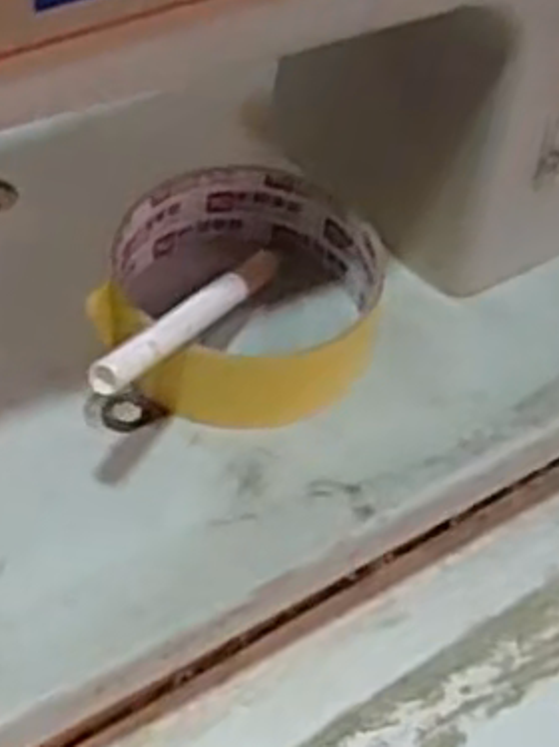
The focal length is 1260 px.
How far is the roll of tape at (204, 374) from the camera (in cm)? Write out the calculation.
Opposite edges: (86, 301), (380, 301)
Physical size: about 8.9 cm
Size in pixels = 380 - 86 = 294 px
Distance = focal length * physical size / size in pixels = 1260 * 8.9 / 294 = 38.1 cm
